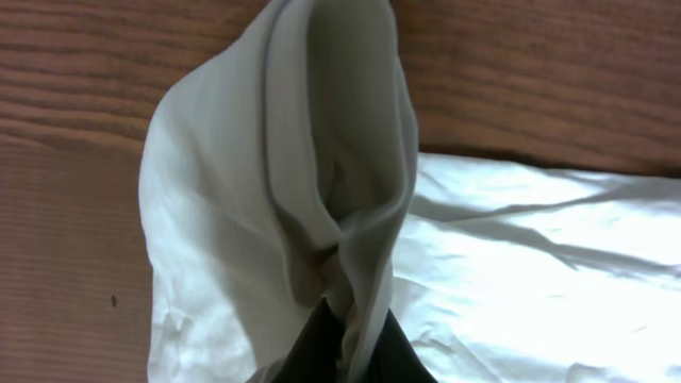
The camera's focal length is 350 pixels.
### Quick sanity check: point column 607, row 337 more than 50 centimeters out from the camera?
No.

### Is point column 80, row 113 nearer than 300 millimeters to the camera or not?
Yes.

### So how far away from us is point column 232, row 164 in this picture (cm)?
Approx. 16.7 centimeters.

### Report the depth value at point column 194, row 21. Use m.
Approx. 0.194 meters.

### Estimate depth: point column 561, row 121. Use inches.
Approx. 8.0 inches.

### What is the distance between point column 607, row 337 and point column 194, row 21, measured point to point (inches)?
Approx. 12.4 inches.

